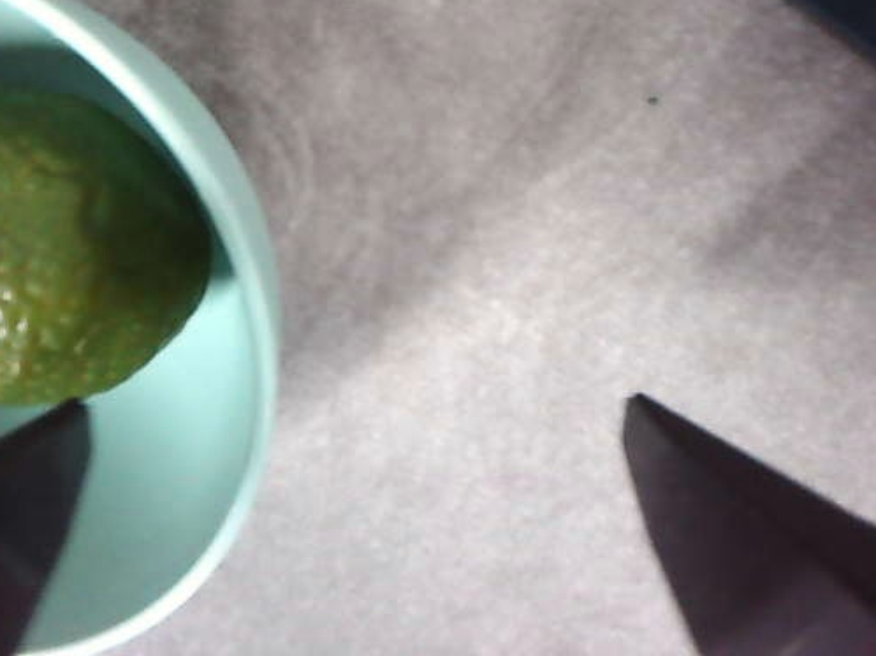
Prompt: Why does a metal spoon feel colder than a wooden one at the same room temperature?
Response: Metal conducts heat away from your hand faster than wood does.

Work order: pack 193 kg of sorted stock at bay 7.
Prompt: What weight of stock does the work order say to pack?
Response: 193 kg

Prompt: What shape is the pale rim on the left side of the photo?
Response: Round and curved

Prompt: The bowl at (240, 254) — how much sideways and how much up or down to line up in cm?
Response: 1.6 centimeters to the left, 3.3 centimeters up

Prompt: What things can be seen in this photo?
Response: A bowl, a bumpy green avocado-like object, two dark gripper fingers, and a pale surface

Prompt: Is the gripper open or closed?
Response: The gripper is open.

